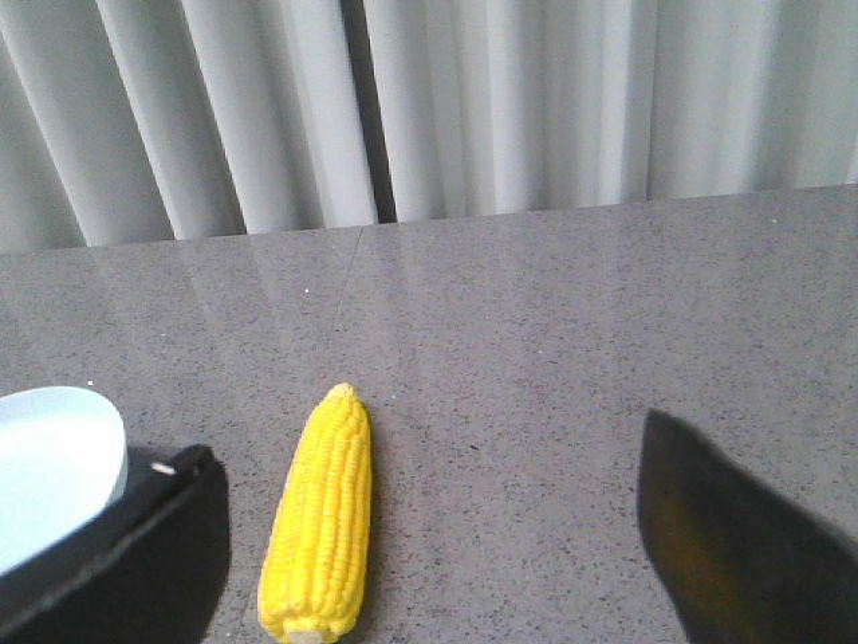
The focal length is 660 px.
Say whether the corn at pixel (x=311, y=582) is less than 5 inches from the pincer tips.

nope

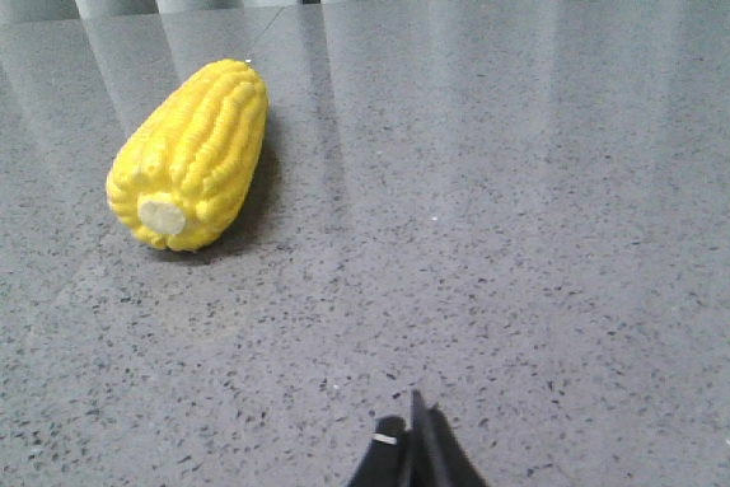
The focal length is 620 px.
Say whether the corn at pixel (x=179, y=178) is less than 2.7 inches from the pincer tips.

nope

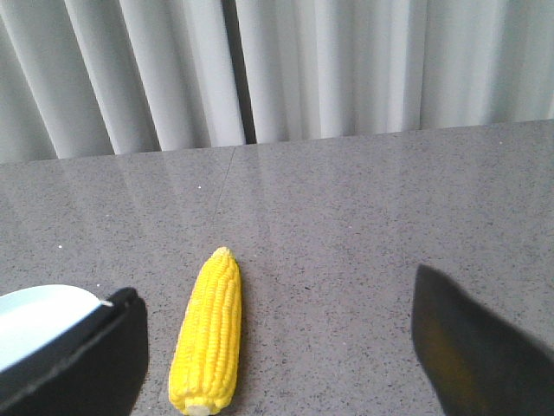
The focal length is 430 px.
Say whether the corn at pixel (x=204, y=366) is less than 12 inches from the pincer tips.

yep

